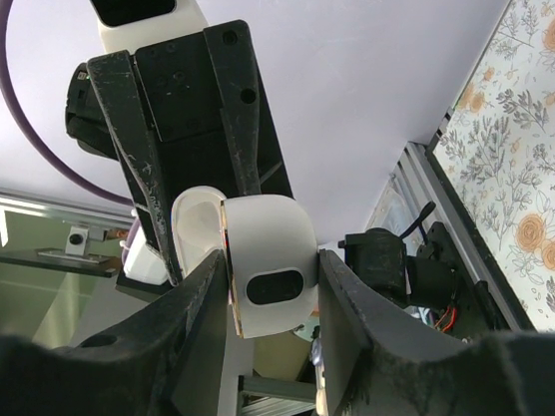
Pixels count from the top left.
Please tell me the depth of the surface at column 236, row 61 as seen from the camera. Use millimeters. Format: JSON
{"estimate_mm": 211}

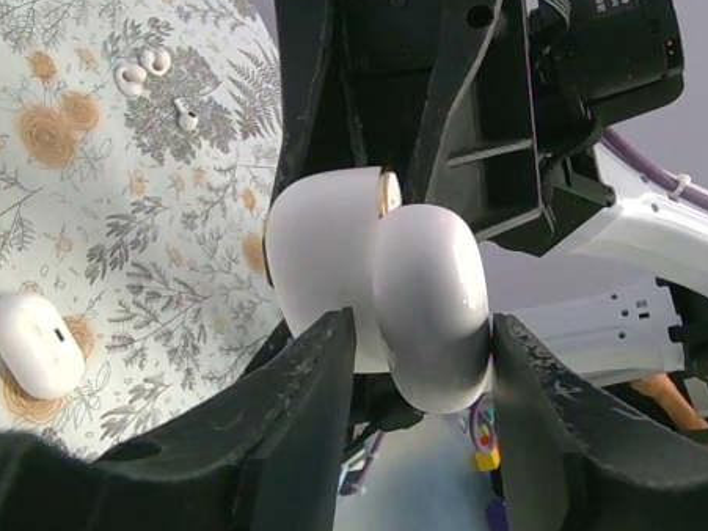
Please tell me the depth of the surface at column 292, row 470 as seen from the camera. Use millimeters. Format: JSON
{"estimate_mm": 87}

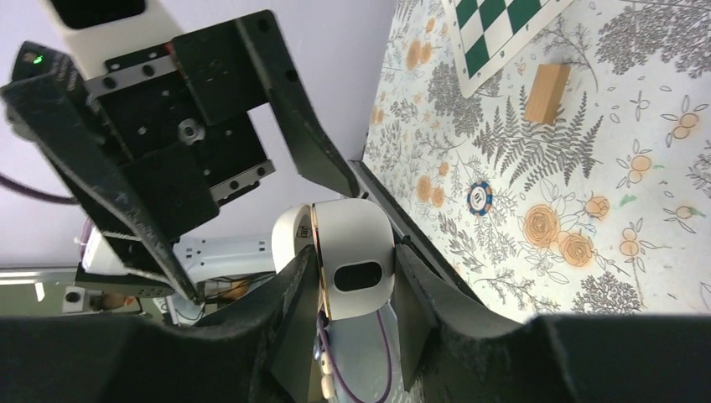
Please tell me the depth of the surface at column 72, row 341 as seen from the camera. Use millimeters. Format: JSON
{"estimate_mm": 33}

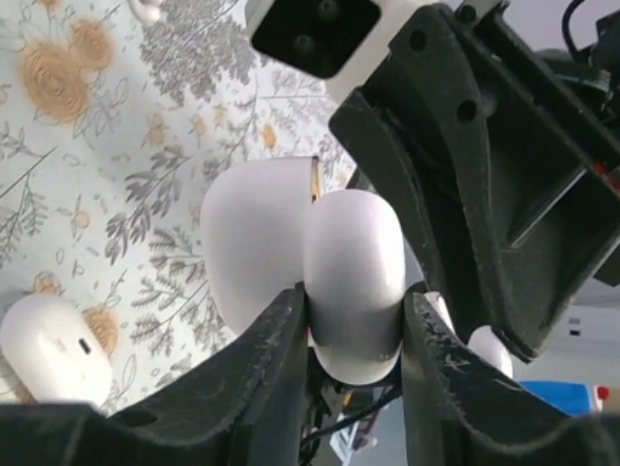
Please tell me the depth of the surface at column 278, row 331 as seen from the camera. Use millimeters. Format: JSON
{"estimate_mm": 114}

